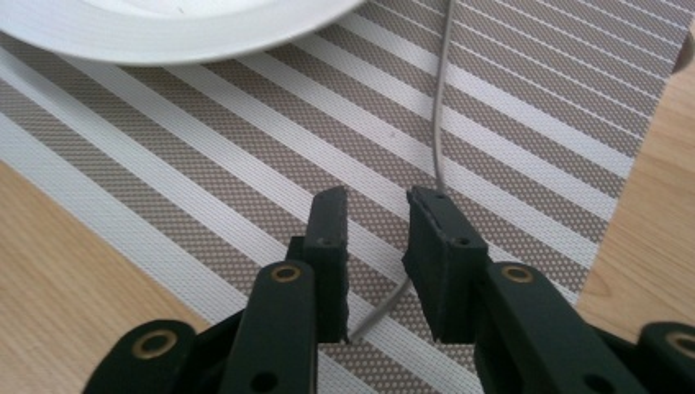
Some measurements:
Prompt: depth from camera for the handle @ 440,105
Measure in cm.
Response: 15.7 cm

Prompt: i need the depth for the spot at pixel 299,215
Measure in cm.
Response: 14.0 cm

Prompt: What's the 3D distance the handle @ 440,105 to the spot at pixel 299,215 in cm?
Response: 7.8 cm

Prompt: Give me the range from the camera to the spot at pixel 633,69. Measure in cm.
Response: 16.9 cm

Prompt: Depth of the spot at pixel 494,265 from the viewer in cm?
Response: 7.3 cm

